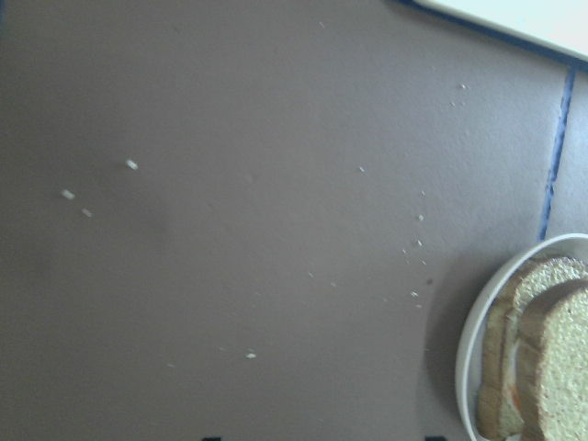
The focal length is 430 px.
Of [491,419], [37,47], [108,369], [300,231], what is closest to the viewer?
[37,47]

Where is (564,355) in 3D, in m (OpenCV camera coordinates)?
(0.192, 0.094, 0.303)

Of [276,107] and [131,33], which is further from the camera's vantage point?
[276,107]

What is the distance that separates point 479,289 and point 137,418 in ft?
0.87

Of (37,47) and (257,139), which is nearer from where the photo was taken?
(37,47)

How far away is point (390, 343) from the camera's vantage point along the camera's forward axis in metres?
0.31

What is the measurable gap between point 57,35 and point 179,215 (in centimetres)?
10.8

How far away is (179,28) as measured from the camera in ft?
0.77

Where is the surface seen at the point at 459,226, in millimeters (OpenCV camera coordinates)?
(126, 3, 326)

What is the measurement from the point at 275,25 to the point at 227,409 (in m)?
0.24

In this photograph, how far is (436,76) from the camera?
0.995ft

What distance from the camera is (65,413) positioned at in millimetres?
231

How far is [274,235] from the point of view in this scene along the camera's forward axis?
0.27 m

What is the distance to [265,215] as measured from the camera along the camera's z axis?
0.865ft

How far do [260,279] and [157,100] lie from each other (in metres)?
0.12

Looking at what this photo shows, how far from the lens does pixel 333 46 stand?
270mm

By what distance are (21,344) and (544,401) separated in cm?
33.2

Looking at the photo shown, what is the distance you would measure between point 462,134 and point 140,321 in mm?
256

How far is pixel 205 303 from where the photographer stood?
10.03 inches

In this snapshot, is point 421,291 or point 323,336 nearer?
point 323,336

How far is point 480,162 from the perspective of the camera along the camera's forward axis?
32.7cm

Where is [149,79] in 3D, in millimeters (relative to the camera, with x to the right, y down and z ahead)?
(-78, -77, 230)

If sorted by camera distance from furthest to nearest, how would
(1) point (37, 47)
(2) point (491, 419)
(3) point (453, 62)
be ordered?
(2) point (491, 419)
(3) point (453, 62)
(1) point (37, 47)
